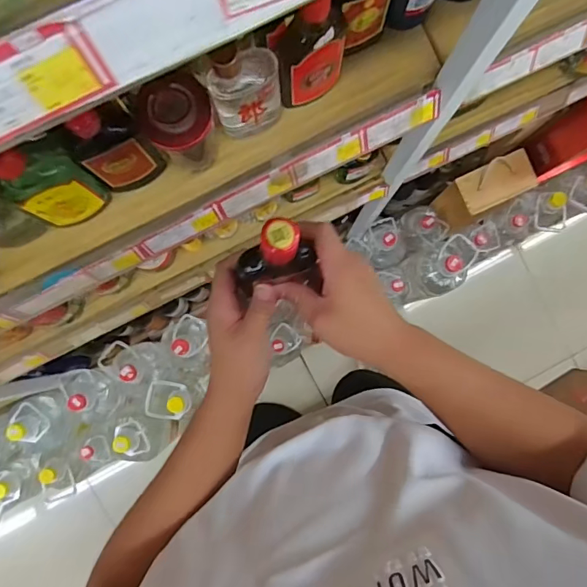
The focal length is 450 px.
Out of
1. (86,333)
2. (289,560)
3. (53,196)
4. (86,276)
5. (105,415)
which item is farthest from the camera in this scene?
(105,415)

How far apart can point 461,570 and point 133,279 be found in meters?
0.703

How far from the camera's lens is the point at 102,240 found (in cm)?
51.2

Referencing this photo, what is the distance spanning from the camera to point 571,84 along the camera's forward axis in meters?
0.841

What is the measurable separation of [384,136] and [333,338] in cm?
28.3

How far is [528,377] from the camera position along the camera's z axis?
1.606m

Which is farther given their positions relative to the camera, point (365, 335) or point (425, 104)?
point (425, 104)

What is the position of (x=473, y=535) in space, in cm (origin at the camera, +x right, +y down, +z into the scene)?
(10.0, 13.5, 22.8)

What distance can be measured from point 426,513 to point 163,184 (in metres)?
0.420

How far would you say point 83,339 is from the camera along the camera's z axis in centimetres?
81.6

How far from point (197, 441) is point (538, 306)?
5.086 ft

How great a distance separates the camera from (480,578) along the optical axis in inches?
7.80

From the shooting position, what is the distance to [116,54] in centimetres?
23.7

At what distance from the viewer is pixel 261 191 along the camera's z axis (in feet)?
1.729

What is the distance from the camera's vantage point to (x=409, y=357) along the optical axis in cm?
37.1

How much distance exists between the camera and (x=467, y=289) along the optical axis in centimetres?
186.9

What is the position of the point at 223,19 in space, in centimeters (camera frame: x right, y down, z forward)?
(-3.4, -13.3, 24.4)

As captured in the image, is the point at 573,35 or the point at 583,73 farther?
the point at 583,73

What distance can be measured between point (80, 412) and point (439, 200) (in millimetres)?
1143

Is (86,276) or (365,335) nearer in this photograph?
(365,335)

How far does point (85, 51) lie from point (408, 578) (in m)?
0.304

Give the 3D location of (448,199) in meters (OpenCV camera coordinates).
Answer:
(0.442, -0.255, 1.285)

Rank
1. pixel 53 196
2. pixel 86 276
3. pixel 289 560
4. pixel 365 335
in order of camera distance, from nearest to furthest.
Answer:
pixel 289 560, pixel 365 335, pixel 53 196, pixel 86 276
